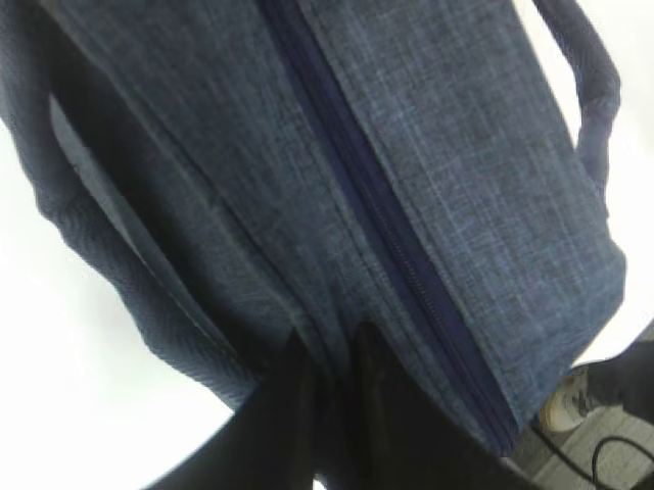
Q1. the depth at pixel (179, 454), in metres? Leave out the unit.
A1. 0.272

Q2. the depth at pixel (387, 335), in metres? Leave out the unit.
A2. 0.116

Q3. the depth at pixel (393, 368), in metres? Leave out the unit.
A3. 0.096

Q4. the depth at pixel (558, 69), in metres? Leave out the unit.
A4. 0.339

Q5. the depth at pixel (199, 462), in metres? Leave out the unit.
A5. 0.068

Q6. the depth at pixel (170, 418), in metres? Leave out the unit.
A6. 0.271

